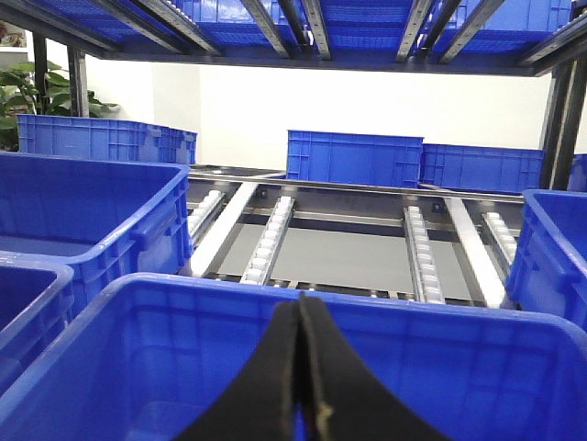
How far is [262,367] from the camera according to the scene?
82mm

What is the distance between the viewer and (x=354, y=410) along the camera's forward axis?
68 millimetres

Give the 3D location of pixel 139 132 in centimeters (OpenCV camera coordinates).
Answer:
(-52.7, -27.0, 158.7)

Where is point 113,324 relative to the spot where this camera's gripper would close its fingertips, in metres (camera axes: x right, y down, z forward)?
(-0.169, 0.076, 0.310)

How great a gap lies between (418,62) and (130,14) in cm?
118.9

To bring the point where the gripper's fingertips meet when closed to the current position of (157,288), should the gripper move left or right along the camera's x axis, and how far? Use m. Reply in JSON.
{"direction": "left", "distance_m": 0.134}

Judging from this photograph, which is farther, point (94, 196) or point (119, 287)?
point (94, 196)

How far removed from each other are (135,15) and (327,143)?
811 millimetres

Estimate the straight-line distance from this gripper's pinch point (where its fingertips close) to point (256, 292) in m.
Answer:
0.322

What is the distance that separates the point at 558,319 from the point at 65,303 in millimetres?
459

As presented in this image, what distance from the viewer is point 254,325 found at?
17.56 inches

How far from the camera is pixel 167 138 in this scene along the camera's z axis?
181.3cm

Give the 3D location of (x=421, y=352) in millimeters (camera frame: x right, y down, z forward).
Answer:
(124, 135, 432)

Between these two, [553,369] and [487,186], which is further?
[487,186]

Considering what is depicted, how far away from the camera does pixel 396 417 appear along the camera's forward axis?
0.216 ft

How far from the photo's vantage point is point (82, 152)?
5.191 feet

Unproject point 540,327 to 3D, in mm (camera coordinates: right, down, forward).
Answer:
(222, 104, 405)

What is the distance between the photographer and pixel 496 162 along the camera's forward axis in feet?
5.703

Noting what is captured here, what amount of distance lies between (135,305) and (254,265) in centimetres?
35.4

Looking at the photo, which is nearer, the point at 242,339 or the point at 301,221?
the point at 242,339

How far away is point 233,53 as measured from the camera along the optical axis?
6.794 feet

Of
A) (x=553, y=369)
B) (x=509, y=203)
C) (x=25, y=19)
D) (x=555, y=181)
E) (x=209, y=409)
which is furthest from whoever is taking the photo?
(x=555, y=181)

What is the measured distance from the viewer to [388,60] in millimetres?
1999

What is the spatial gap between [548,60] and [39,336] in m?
1.952

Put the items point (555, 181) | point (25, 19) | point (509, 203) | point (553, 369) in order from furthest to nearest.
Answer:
1. point (555, 181)
2. point (25, 19)
3. point (509, 203)
4. point (553, 369)

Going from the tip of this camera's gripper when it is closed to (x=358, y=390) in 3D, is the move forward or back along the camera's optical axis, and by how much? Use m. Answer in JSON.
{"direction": "back", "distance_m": 0.043}

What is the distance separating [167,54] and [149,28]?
40.9cm
